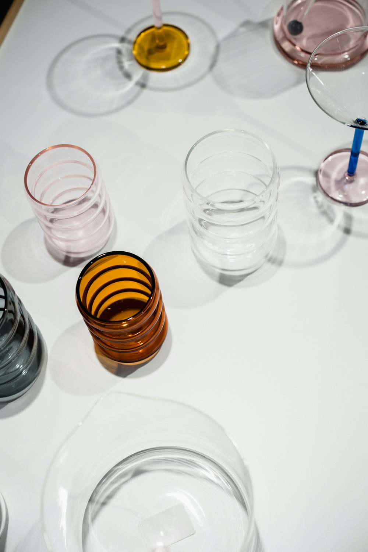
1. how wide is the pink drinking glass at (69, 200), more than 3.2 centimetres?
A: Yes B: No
A
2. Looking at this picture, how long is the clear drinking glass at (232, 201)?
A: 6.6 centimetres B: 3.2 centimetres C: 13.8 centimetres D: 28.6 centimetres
C
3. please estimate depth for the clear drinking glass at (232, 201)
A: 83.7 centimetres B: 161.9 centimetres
A
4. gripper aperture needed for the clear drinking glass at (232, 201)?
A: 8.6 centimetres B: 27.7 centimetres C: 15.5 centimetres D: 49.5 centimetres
A
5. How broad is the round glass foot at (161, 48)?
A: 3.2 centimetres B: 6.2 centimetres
B
